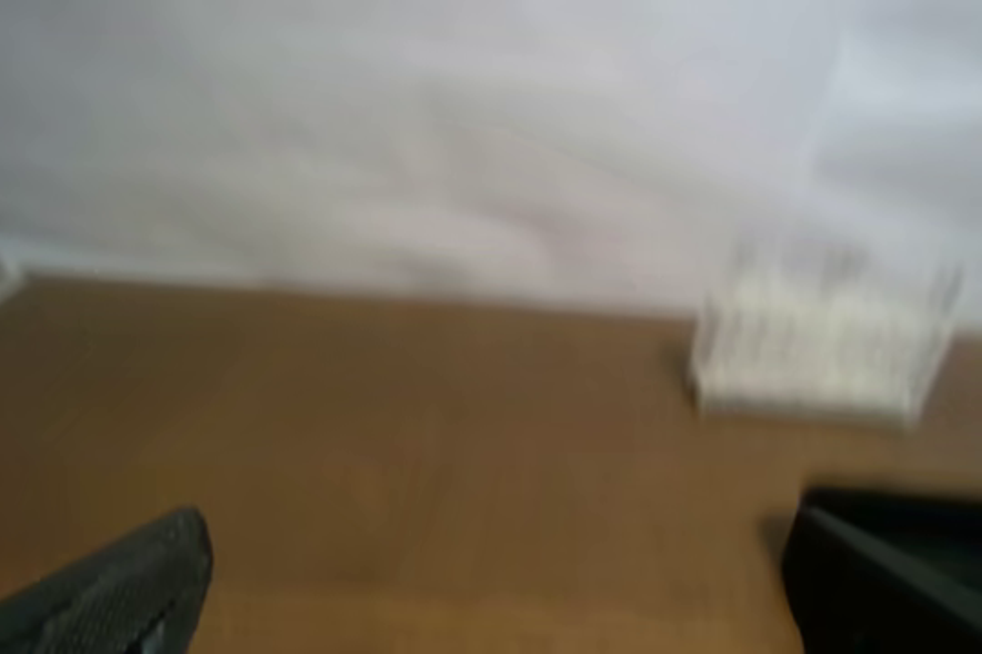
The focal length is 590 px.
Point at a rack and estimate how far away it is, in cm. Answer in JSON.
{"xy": [819, 342], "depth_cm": 45.1}
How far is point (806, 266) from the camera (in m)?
0.621
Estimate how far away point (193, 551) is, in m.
0.093
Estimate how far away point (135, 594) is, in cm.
7.9
